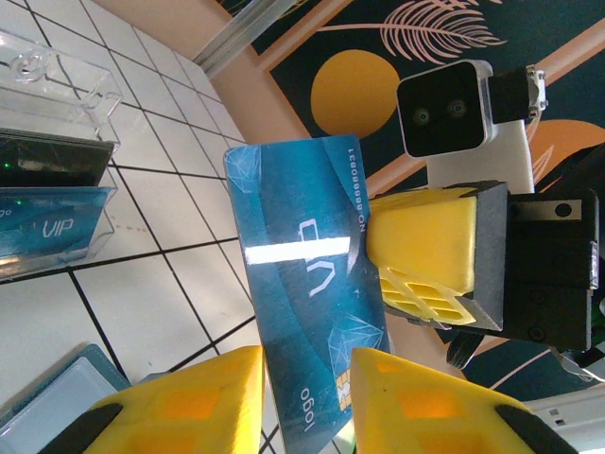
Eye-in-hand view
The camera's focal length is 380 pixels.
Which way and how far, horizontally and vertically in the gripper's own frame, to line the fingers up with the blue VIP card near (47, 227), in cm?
To line the gripper up with the blue VIP card near (47, 227) in its own frame, it should move 16.1 cm to the left and 3.0 cm down.

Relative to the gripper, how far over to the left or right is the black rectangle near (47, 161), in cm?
Looks like 15.1 cm to the left.

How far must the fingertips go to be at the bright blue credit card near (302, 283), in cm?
Approximately 2.1 cm.

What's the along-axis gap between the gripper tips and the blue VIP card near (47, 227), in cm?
The blue VIP card near (47, 227) is 13.9 cm ahead.

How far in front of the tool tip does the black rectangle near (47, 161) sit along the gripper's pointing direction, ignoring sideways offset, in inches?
5.6 in.

